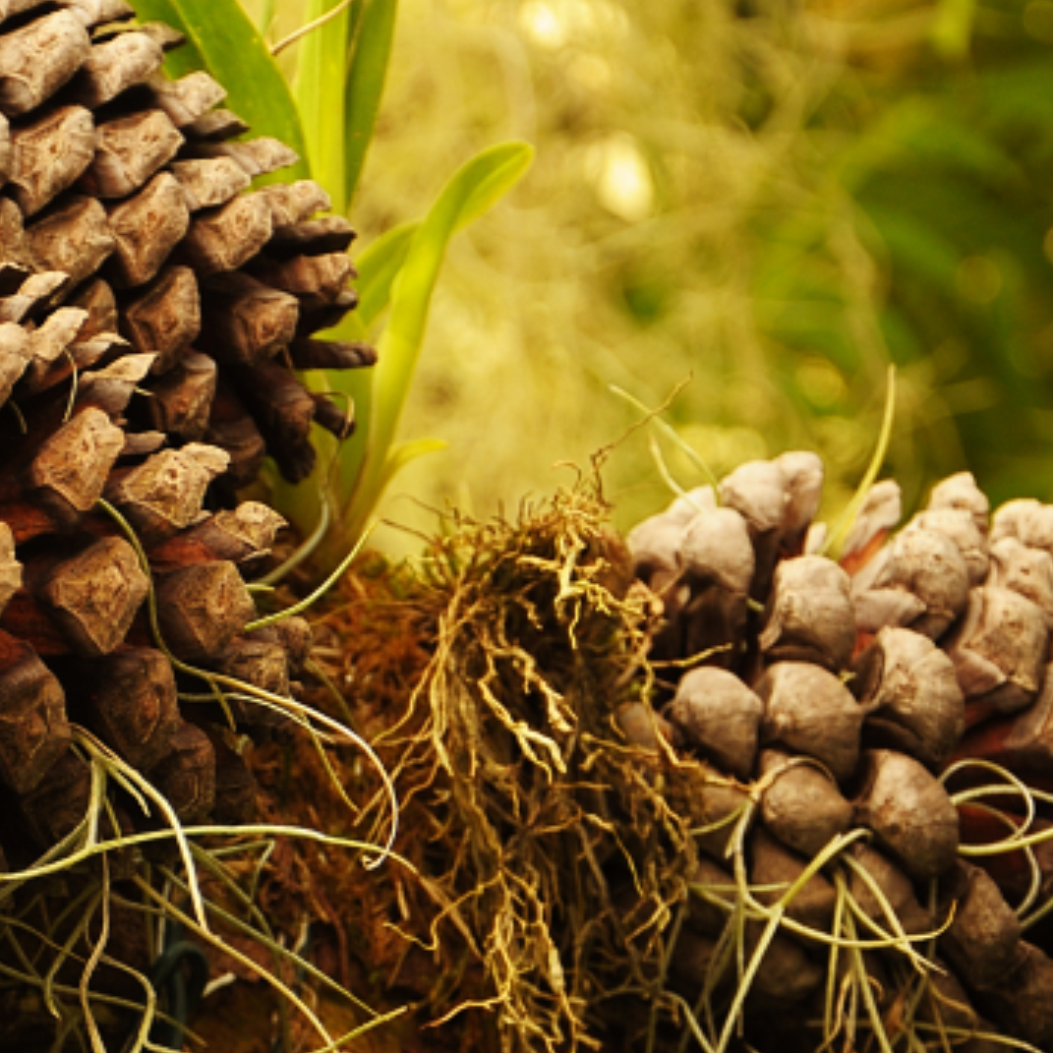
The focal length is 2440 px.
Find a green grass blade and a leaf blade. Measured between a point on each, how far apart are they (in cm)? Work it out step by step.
Green grass blade: pixel (423, 278), depth ≈ 34.2 cm
Leaf blade: pixel (370, 57), depth ≈ 34.2 cm
Difference across the image ≈ 3.2 cm
Depth difference = 34.2 - 34.2 = 0.0 cm
Straight-line distance = √(difference across the image² + depth difference²) = √(3.2² + 0.0²) = 3.2 cm
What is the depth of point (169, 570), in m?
0.262
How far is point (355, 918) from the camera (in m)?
0.303
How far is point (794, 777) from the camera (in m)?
0.294
